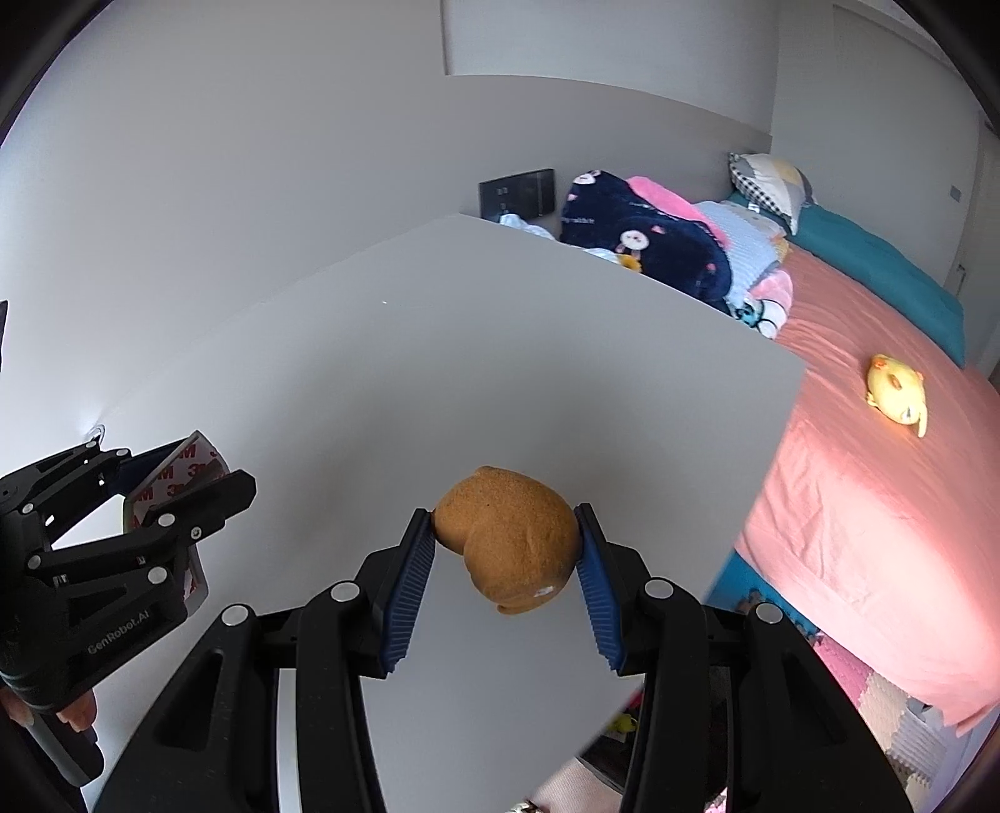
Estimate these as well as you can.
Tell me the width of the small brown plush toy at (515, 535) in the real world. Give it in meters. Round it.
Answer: Around 0.03 m across.
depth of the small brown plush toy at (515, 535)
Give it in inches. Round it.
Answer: Around 4 in.
